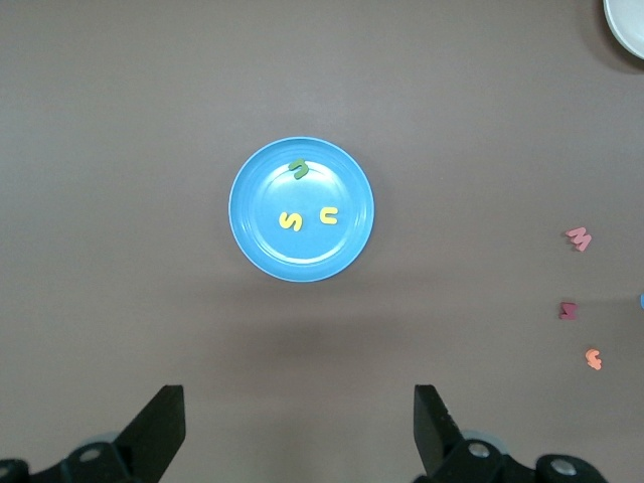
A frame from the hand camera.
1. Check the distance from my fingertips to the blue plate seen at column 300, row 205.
Approximately 40.2 cm
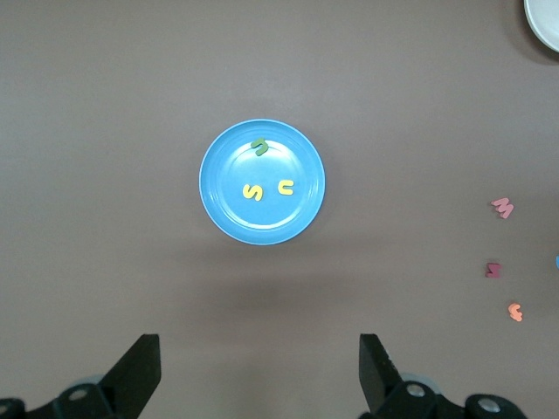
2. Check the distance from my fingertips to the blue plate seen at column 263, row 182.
Approximately 40.0 cm
